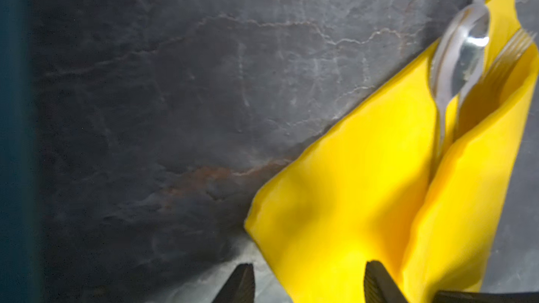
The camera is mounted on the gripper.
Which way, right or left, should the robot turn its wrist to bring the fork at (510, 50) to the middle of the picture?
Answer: right
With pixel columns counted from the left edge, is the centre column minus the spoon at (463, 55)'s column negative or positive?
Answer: negative
